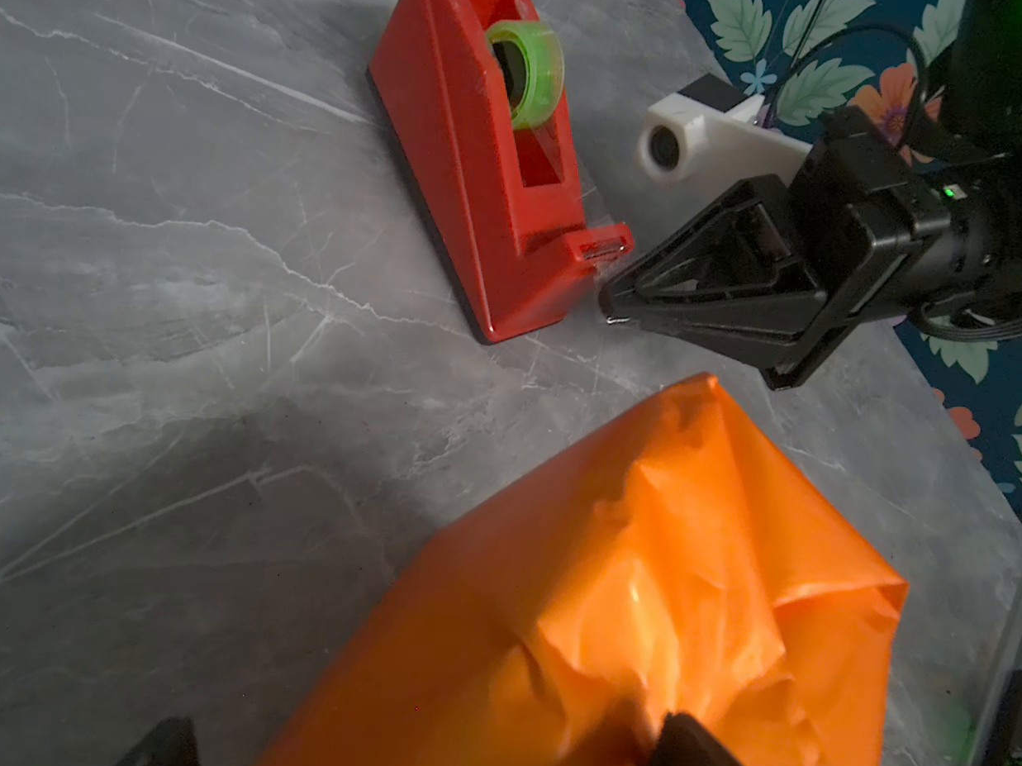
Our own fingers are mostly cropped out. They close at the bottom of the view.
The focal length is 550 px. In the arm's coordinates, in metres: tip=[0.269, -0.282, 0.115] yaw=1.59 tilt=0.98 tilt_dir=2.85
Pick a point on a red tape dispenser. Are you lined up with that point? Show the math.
Red tape dispenser: pixel (469, 70)
Where the gripper would land if lowered straight down: (436, 741)
Gap right in the picture ≈ 0.032 m
Gap up in the picture ≈ 0.234 m
Picture right, in the arm's axes = (cos(yaw), sin(yaw)) = (cos(1.59), sin(1.59)) = (-0.019, 1.000)
Picture up, in the arm's axes = (-sin(yaw), cos(yaw)) = (-1.000, -0.019)
Move = gap right · picture right + gap up · picture up = 0.032 · (-0.019, 1.000) + 0.234 · (-1.000, -0.019) = (-0.235, 0.028) m
Goal = tip + move = (0.269, -0.282) + (-0.235, 0.028) = (0.034, -0.254) m
Distance to move = √((-0.235)² + 0.028²) = 0.237 m
Lined up (within 0.02 m)? 0.237 ≥ 0.02, so no
